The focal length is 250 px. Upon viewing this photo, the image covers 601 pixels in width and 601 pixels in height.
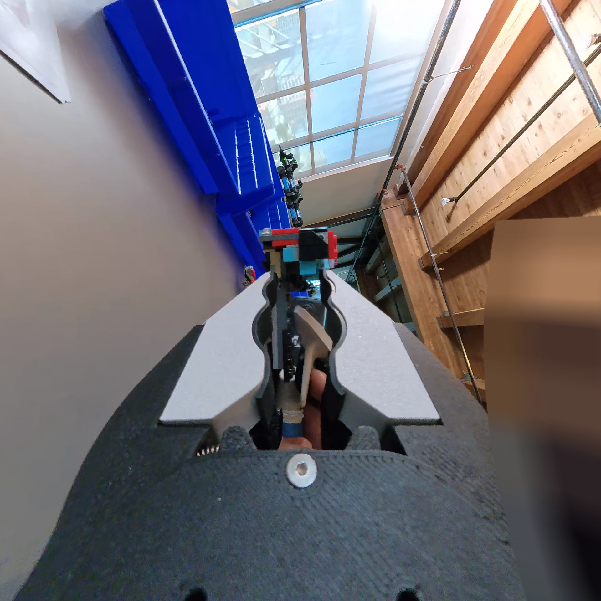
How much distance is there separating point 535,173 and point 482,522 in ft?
10.83

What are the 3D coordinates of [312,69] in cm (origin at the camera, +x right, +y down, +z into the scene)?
(12.8, -252.1, 275.0)

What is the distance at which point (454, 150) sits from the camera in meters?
3.52

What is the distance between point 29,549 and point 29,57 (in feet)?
0.79

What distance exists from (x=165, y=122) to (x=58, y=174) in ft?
0.67

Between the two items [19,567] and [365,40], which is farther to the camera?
[365,40]

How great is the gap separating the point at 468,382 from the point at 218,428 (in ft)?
17.58

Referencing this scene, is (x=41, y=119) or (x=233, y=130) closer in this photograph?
(x=41, y=119)

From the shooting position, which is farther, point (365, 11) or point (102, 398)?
point (365, 11)

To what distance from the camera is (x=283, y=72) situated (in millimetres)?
2713

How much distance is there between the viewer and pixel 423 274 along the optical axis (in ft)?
16.31

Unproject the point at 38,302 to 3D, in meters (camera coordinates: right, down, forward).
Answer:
(-0.122, 0.001, 0.117)

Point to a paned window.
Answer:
(335, 84)

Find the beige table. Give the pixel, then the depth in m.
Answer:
(97,260), 0.157 m

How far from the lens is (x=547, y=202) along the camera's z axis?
2.55m

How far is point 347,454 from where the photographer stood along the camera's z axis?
2.08 inches

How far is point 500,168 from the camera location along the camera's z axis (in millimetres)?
3016

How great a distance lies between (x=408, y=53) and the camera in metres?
2.79

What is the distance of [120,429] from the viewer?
6.1cm

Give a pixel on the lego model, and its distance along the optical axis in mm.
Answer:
(297, 250), 146 mm
